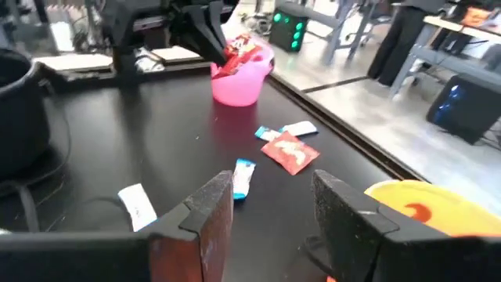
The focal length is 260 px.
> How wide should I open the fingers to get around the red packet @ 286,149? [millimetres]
around 81 mm
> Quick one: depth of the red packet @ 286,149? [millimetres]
around 486 mm
